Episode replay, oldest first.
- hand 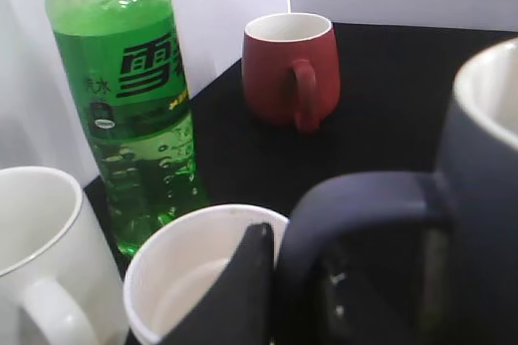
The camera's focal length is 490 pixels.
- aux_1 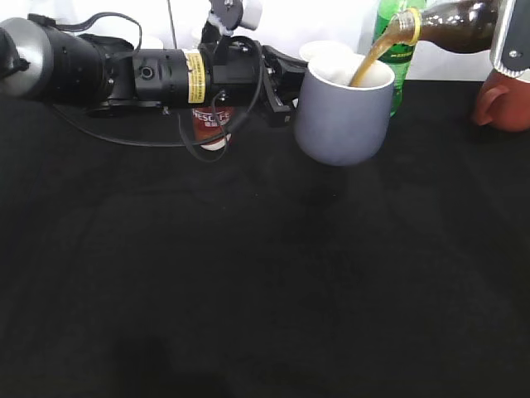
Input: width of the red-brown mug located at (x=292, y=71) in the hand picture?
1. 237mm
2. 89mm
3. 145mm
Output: 2
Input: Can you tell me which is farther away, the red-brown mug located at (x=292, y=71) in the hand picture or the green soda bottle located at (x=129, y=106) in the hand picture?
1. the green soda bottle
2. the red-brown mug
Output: 2
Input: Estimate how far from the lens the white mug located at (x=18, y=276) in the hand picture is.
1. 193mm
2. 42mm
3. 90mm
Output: 1
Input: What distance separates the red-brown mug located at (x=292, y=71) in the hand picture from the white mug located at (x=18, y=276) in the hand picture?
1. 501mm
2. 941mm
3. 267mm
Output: 3
